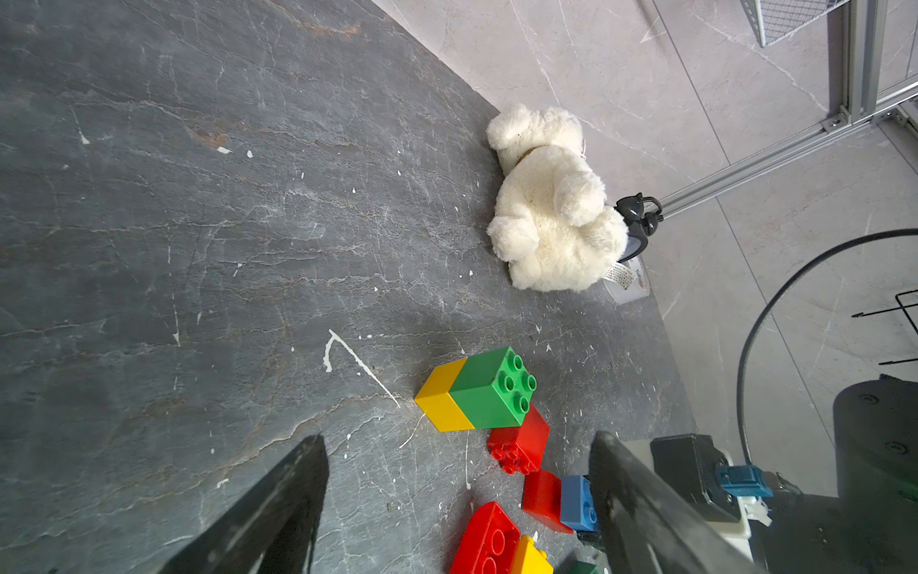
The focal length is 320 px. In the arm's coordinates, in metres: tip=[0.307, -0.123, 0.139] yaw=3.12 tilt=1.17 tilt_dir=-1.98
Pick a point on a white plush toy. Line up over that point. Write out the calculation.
White plush toy: at (559, 236)
Going straight down, the gripper lands at: (306, 471)
Gap right in the image ~ 0.196 m
Gap up in the image ~ 0.210 m
Image right, in the arm's axes = (cos(yaw), sin(yaw)) = (cos(3.12), sin(3.12)) = (-1.000, 0.022)
Image up, in the arm's axes = (-sin(yaw), cos(yaw)) = (-0.022, -1.000)
Move = gap right * image right + gap up * image up = 0.196 * (-1.000, 0.022) + 0.210 * (-0.022, -1.000) = (-0.201, -0.206) m
New position = tip + move = (0.307, -0.123) + (-0.201, -0.206) = (0.106, -0.329) m
Length of the move = sqrt((-0.201)**2 + (-0.206)**2) = 0.288 m
Lined up to begin with (within 0.02 m)? 0.288 >= 0.02, so no
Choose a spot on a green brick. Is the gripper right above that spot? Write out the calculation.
Green brick: at (492, 389)
Going straight down, the gripper lands at: (306, 471)
Gap right in the image ~ 0.071 m
Gap up in the image ~ 0.038 m
Image right, in the arm's axes = (cos(yaw), sin(yaw)) = (cos(3.12), sin(3.12)) = (-1.000, 0.022)
Image up, in the arm's axes = (-sin(yaw), cos(yaw)) = (-0.022, -1.000)
Move = gap right * image right + gap up * image up = 0.071 * (-1.000, 0.022) + 0.038 * (-0.022, -1.000) = (-0.072, -0.036) m
New position = tip + move = (0.307, -0.123) + (-0.072, -0.036) = (0.235, -0.159) m
Length of the move = sqrt((-0.072)**2 + (-0.036)**2) = 0.080 m
Lined up (within 0.02 m)? 0.080 >= 0.02, so no
